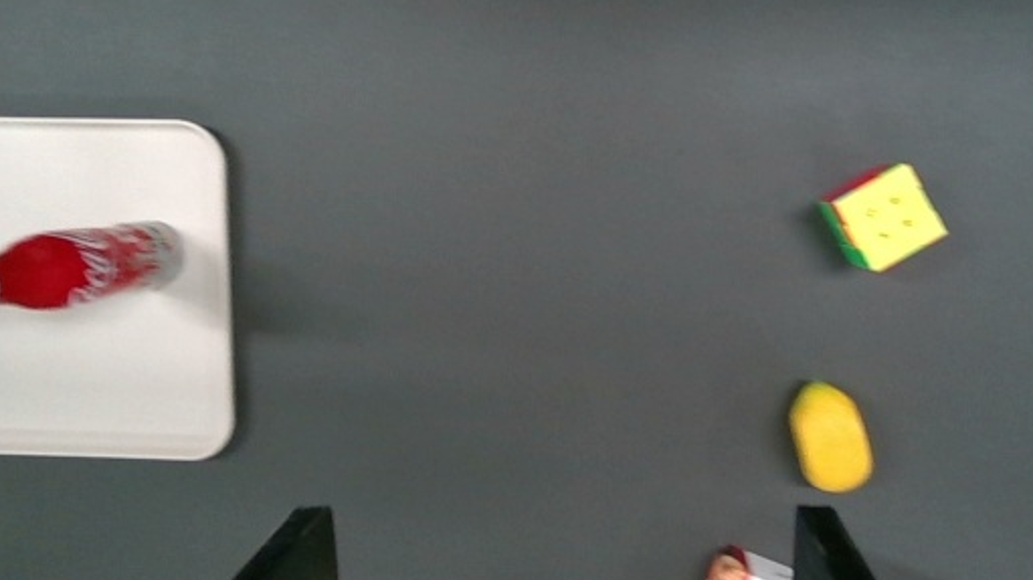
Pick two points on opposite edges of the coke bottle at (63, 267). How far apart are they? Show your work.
Real span ≈ 4.8 cm
Edges: (60, 230), (68, 305)
Apparent span = sqrt((68 - 60)^2 + (305 - 230)^2) = 75 px
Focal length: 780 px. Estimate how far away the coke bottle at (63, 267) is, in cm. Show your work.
Distance from the camera = focal length * real span / apparent span = 780 * 4.8 / 75 = 49.9 cm
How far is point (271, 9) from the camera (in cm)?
57.9
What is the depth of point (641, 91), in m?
0.581
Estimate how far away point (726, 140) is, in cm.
58.3
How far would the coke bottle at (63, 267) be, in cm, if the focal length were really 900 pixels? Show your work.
Distance from the camera = focal length * real span / apparent span = 900 * 4.8 / 75 = 57.6 cm
